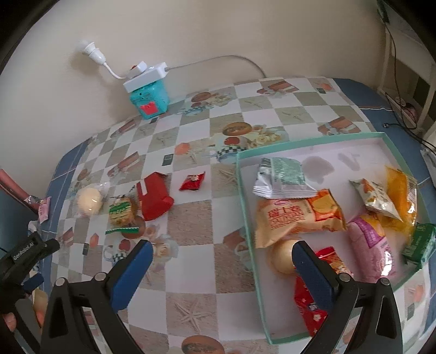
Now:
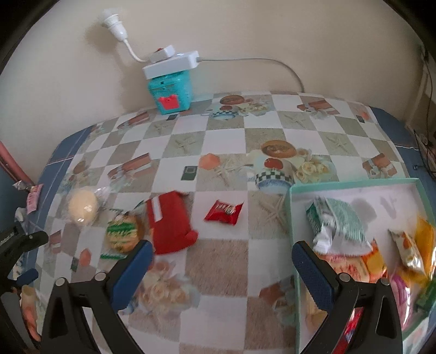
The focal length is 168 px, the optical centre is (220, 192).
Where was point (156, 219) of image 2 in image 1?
[143, 194]
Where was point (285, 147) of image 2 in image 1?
[242, 127]
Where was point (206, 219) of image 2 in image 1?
[180, 189]
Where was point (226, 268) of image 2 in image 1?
[196, 223]
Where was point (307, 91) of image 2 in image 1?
[268, 76]
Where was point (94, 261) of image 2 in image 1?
[101, 241]
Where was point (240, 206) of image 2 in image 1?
[203, 174]
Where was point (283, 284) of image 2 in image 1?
[242, 231]
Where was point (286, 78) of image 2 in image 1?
[246, 68]
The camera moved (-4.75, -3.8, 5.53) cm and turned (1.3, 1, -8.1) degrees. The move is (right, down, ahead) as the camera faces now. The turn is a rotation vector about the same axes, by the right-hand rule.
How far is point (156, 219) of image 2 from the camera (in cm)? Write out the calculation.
Match in image 1: (143, 194)
Lens distortion: too large to triangulate
Depth ~ 17.2 cm
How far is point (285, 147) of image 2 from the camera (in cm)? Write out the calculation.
Match in image 1: (242, 127)
Lens distortion: too large to triangulate
Depth ~ 23.5 cm
